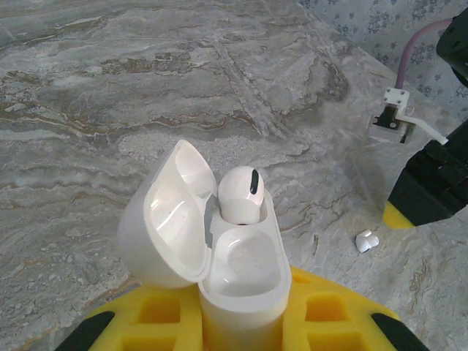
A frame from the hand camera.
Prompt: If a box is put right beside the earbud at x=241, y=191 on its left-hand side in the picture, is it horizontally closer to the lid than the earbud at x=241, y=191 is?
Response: Yes.

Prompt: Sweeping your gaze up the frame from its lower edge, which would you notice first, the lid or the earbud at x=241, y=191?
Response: The lid.

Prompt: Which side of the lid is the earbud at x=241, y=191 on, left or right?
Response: Right.

